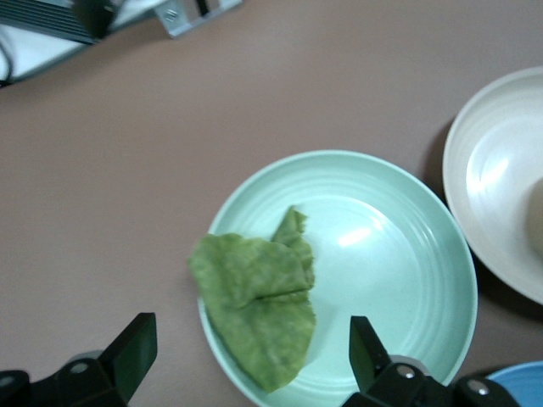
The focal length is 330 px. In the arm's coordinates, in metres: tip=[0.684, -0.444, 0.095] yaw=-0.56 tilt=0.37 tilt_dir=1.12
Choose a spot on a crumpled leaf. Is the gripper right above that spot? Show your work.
Crumpled leaf: pixel (259, 292)
Where the gripper would land: (264, 322)
Offset right in the picture ≈ -0.004 m
Offset up in the picture ≈ 0.021 m
Picture right, in the arm's axes = (cos(yaw), sin(yaw)) = (cos(-0.56), sin(-0.56)) = (0.847, -0.531)
Picture up, in the arm's axes = (-sin(yaw), cos(yaw)) = (0.531, 0.847)
Move = offset right × picture right + offset up × picture up = -0.004 × (0.847, -0.531) + 0.021 × (0.531, 0.847) = (0.008, 0.020) m
New position = tip + move = (0.684, -0.444) + (0.008, 0.020) = (0.692, -0.424) m
Length of the move = √(0.008² + 0.020²) = 0.022 m
Lined up (within 0.02 m)? 0.022 ≥ 0.02, so no
